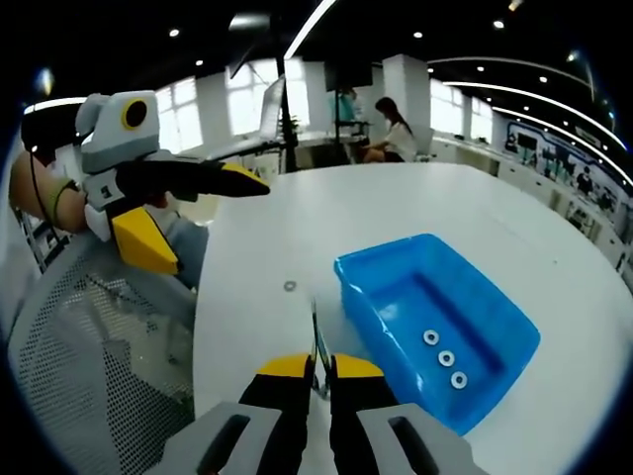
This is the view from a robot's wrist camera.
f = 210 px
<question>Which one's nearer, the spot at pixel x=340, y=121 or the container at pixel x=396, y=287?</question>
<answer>the container at pixel x=396, y=287</answer>
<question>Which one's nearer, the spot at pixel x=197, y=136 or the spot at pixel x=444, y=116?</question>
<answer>the spot at pixel x=197, y=136</answer>
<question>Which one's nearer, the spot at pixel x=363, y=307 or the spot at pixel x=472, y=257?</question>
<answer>the spot at pixel x=363, y=307</answer>
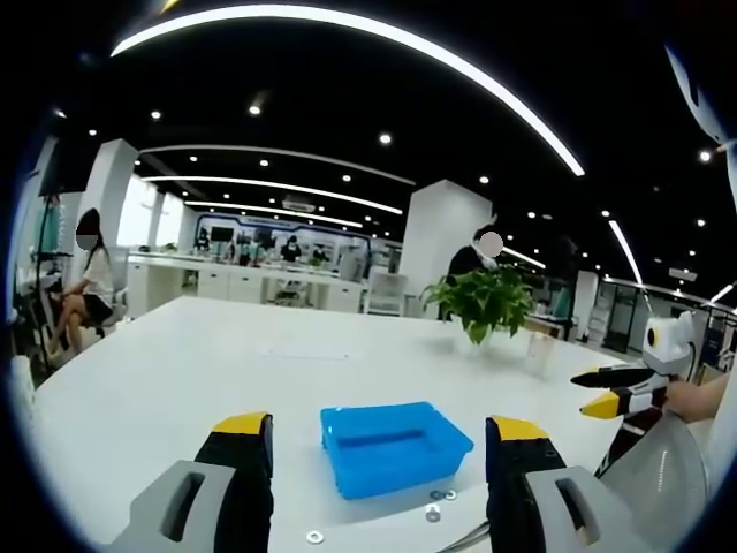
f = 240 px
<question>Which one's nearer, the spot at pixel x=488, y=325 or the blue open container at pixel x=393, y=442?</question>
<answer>the blue open container at pixel x=393, y=442</answer>
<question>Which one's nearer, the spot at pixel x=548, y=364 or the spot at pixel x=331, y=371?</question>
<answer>the spot at pixel x=331, y=371</answer>
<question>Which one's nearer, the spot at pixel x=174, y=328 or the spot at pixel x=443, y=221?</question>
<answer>the spot at pixel x=174, y=328</answer>
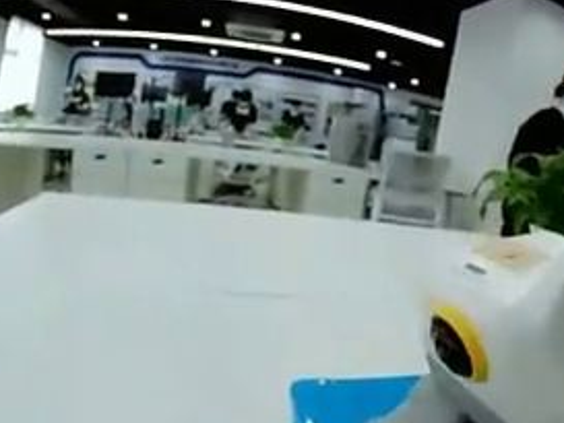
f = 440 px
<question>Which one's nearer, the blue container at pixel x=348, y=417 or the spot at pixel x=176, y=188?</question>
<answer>the blue container at pixel x=348, y=417</answer>
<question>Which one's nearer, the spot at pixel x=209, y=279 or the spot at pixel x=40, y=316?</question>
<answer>the spot at pixel x=40, y=316</answer>
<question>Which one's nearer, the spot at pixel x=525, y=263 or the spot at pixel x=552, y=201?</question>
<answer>the spot at pixel x=525, y=263</answer>
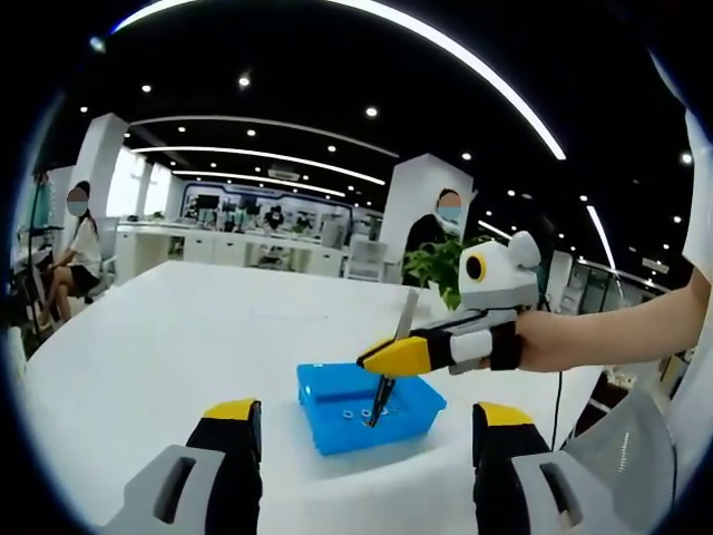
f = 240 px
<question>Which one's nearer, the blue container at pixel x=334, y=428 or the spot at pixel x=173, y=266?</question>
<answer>the blue container at pixel x=334, y=428</answer>
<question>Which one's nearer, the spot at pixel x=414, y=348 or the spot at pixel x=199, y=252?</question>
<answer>the spot at pixel x=414, y=348</answer>
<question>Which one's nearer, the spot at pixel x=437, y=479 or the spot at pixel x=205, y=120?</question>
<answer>the spot at pixel x=437, y=479</answer>
